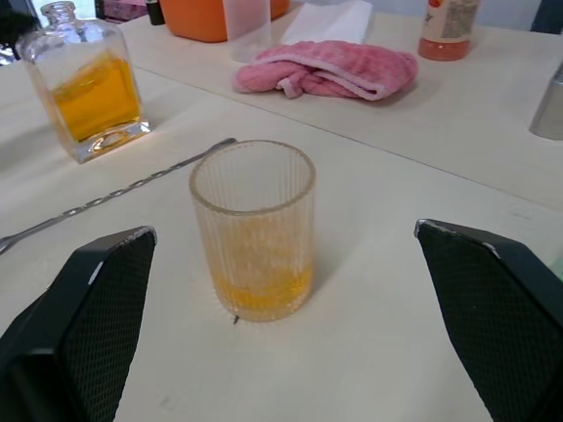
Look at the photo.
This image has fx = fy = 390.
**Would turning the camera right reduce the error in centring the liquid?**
no

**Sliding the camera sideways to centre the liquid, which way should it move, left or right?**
left

